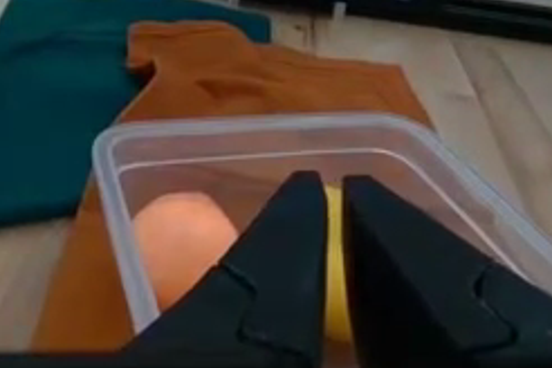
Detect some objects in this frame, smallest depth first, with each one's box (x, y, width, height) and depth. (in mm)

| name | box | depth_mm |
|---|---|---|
| orange round object | [132, 193, 106, 119] | 303 |
| orange cloth | [34, 22, 395, 330] | 519 |

